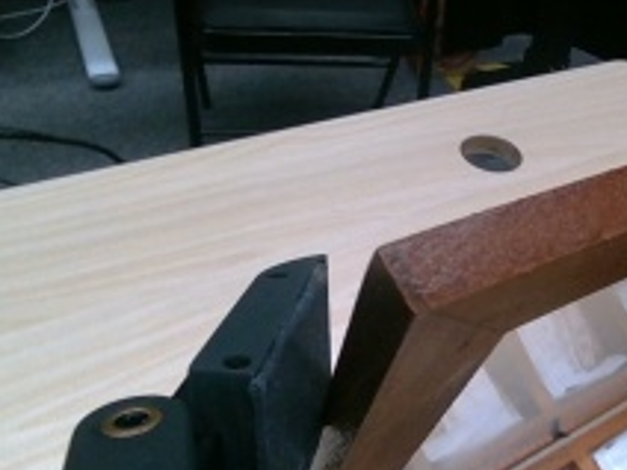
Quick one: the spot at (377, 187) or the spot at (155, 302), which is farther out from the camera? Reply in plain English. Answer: Probably the spot at (377, 187).
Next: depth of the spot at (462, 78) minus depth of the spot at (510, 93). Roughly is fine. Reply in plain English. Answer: 44in, approximately.
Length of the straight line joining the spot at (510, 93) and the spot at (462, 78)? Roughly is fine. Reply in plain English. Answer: Around 46in.
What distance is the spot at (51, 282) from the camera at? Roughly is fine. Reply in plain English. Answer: About 15in from the camera.
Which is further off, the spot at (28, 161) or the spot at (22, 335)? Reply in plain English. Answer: I think the spot at (28, 161).
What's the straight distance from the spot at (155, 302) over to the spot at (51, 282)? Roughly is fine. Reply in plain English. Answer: 2in
